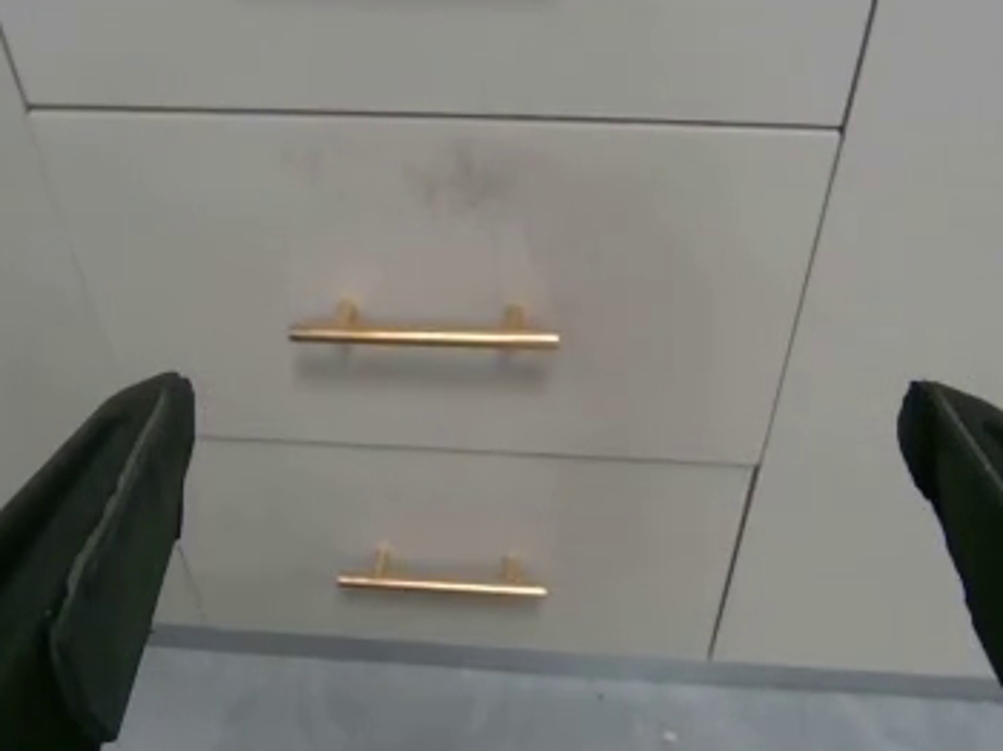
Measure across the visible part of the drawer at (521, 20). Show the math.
Physical size ~ 38.8 cm
Edges: (1, 20), (866, 20)
Size in the image = 866 - 1 = 865 px
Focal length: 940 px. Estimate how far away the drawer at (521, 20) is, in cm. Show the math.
Depth = focal length * physical size / size in the image = 940 * 38.8 / 865 = 42.2 cm
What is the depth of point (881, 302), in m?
0.505
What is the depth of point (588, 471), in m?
0.608
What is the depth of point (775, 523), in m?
0.632
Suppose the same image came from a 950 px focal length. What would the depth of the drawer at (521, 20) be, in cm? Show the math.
Depth = focal length * physical size / size in the image = 950 * 38.8 / 865 = 42.6 cm
